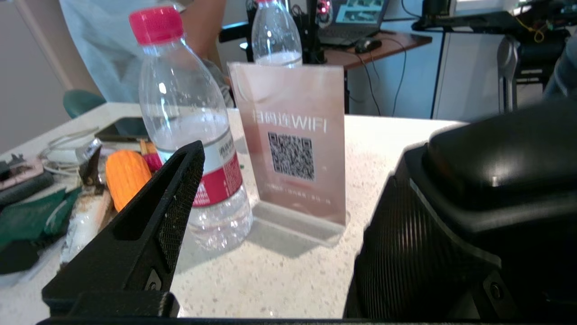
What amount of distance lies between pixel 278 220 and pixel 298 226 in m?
0.022

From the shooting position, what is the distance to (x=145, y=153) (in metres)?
0.438

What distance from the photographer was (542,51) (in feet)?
3.175

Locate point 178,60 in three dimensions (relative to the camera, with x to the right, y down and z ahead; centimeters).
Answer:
(-7.6, -7.2, 19.9)

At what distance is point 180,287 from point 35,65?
1.800 m

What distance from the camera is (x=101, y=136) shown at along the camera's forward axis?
518mm

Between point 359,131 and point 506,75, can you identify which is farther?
point 506,75

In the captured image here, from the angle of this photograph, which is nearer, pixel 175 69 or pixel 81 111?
pixel 175 69

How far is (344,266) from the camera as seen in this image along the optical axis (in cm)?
25.3

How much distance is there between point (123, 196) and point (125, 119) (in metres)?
0.320

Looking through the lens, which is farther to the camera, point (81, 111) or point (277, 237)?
point (81, 111)

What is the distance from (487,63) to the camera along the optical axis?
1.369 meters

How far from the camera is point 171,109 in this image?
0.206 metres

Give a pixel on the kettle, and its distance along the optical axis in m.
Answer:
[487,211], 0.061 m

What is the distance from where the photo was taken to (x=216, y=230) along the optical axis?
0.267 meters

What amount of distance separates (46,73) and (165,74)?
181.3cm

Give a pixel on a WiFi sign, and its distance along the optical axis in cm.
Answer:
[293, 145], 25.5 cm

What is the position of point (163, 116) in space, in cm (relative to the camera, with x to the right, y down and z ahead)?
(-8.9, -3.5, 20.8)

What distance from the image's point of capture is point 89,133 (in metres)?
0.545
